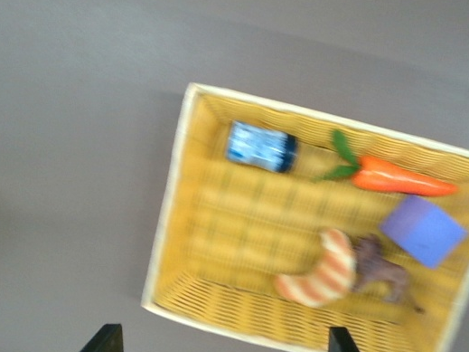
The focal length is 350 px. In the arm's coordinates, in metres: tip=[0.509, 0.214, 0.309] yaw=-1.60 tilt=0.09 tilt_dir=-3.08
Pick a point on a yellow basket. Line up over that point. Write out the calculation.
Yellow basket: pixel (239, 223)
Going straight down, the gripper lands at: (240, 203)
Gap right in the picture ≈ -0.002 m
Gap up in the picture ≈ -0.027 m
Picture right, in the arm's axes = (cos(yaw), sin(yaw)) = (cos(-1.60), sin(-1.60)) = (-0.029, -1.000)
Picture up, in the arm's axes = (-sin(yaw), cos(yaw)) = (1.000, -0.029)
Move = gap right × picture right + gap up × picture up = -0.002 × (-0.029, -1.000) + (-0.027) × (1.000, -0.029) = (-0.027, 0.003) m
Goal = tip + move = (0.509, 0.214) + (-0.027, 0.003) = (0.482, 0.217) m
Distance to move = √((-0.027)² + 0.003²) = 0.027 m
Lined up to begin with (within 0.02 m)? 0.027 ≥ 0.02, so no
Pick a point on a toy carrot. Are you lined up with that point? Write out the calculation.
Toy carrot: pixel (375, 174)
Going straight down, the gripper lands at: (240, 203)
Gap right in the picture ≈ 0.165 m
Gap up in the picture ≈ 0.042 m
Picture right, in the arm's axes = (cos(yaw), sin(yaw)) = (cos(-1.60), sin(-1.60)) = (-0.029, -1.000)
Picture up, in the arm's axes = (-sin(yaw), cos(yaw)) = (1.000, -0.029)
Move = gap right × picture right + gap up × picture up = 0.165 × (-0.029, -1.000) + 0.042 × (1.000, -0.029) = (0.037, -0.166) m
Goal = tip + move = (0.509, 0.214) + (0.037, -0.166) = (0.546, 0.048) m
Distance to move = √(0.037² + (-0.166)²) = 0.170 m
Lined up (within 0.02 m)? 0.170 ≥ 0.02, so no
